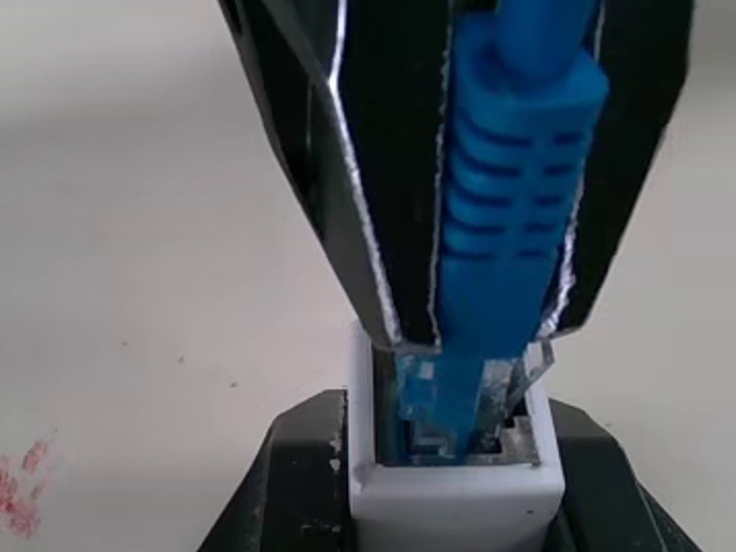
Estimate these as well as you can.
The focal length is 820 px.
- Could you check if the point at [60, 544] is closer to the camera than 200 mm? (Y/N)
= Y
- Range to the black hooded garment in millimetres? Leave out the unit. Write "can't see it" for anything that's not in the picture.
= can't see it
- Would you say the white coupler sits under 28 mm away from the camera? (Y/N)
Write "can't see it" for anything that's not in the picture.
= N
